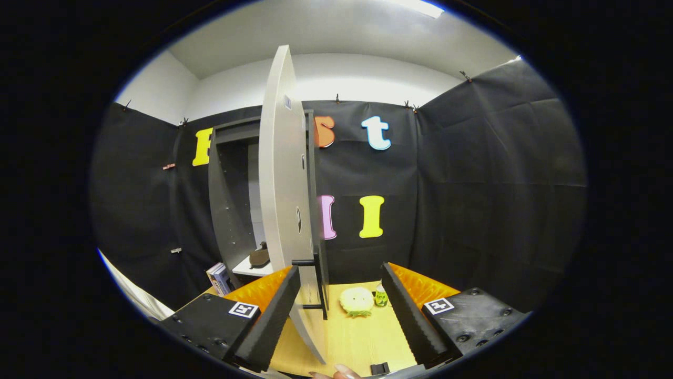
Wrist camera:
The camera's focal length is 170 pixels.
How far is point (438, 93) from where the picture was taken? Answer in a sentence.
The camera is 39 inches from point (438, 93).
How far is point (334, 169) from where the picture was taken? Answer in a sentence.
The camera is 38 inches from point (334, 169).
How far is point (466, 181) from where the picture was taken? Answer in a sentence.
The camera is 26 inches from point (466, 181).
